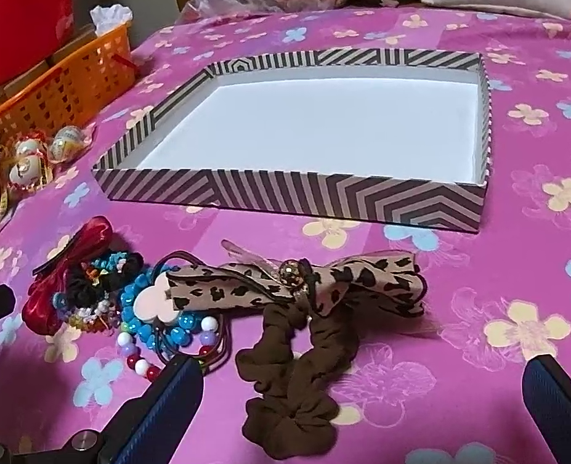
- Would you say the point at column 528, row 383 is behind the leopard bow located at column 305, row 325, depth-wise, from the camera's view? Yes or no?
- No.
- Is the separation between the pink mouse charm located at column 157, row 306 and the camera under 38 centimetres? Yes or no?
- Yes.
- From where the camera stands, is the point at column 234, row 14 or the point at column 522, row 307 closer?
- Closer: the point at column 522, row 307
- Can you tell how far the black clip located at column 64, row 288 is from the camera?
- Roughly 24.3 centimetres.
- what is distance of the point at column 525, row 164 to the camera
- I'd say 24.2 centimetres.
